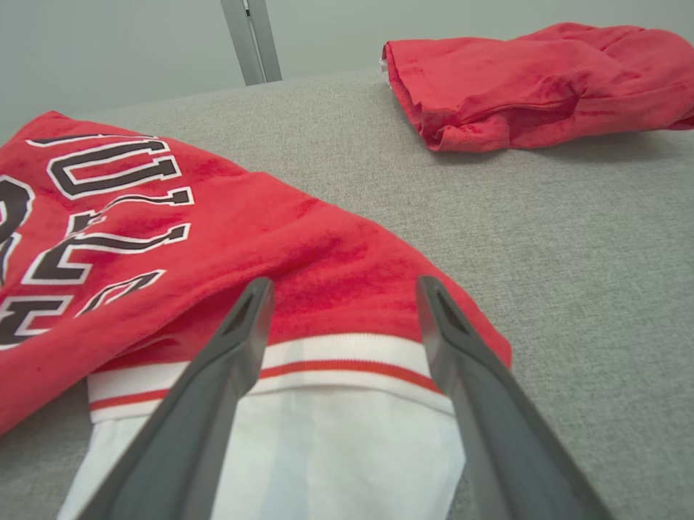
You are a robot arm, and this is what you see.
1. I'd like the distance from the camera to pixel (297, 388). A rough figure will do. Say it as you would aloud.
eleven centimetres
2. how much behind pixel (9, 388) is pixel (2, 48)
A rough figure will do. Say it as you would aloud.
forty centimetres
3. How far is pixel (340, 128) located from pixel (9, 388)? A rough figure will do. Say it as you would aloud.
twenty-three centimetres
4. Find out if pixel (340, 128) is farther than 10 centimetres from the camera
yes
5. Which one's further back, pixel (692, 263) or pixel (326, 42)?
pixel (326, 42)
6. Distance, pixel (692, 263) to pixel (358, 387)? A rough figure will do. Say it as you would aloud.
sixteen centimetres
